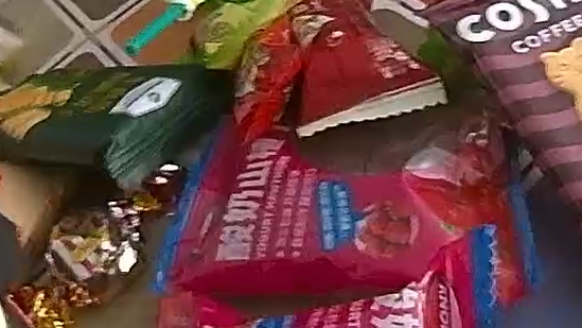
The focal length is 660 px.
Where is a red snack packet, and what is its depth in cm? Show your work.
Position in the image: (265, 222)
Edge pixels: (182, 199), (525, 208)
Apparent size = √((525 − 182)² + (208 − 199)²) = 343 px
Physical size ≈ 8.0 cm
Distance = focal length × physical size ÷ apparent size = 660 × 8.0 ÷ 343 = 15.4 cm
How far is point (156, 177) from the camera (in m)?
0.160
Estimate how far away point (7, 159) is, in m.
0.162
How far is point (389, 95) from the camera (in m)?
0.151
